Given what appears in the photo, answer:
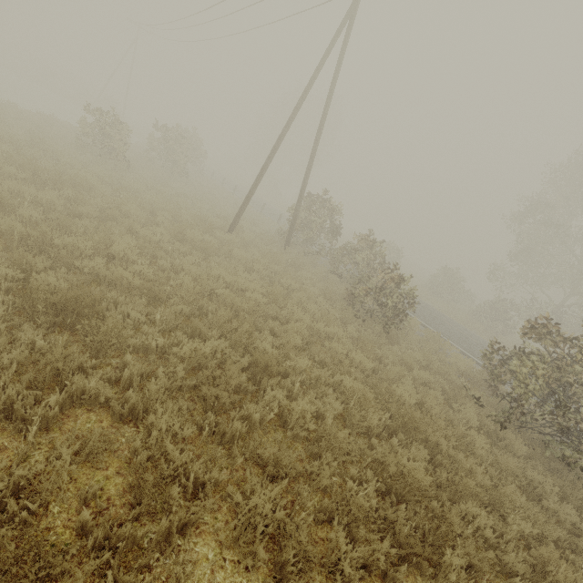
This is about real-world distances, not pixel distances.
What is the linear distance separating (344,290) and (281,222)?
1488 cm

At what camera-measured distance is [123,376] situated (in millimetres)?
3934

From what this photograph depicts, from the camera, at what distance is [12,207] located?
6441 mm

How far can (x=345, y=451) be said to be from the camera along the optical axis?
4.39 metres

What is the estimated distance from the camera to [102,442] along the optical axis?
10.8 feet

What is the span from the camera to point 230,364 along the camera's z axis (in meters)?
5.07

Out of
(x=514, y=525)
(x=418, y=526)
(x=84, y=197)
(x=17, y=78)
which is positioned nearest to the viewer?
(x=418, y=526)

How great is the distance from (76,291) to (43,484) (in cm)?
259

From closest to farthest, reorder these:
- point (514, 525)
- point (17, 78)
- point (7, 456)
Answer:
point (7, 456) → point (514, 525) → point (17, 78)

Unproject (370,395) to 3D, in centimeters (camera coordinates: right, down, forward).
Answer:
(148, 197, 549)

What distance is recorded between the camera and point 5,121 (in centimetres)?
1184

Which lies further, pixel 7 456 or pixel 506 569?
pixel 506 569

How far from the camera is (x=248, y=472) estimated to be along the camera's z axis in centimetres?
331

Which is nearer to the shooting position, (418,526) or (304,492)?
(304,492)

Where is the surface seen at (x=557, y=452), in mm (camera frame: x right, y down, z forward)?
(6387, 3867, 7012)

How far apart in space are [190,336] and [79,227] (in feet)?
14.2

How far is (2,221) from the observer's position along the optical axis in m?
5.36

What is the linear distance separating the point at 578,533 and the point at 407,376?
13.4ft

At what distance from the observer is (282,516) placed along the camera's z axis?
328 cm

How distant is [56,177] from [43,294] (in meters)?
6.60

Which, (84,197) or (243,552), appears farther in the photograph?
(84,197)
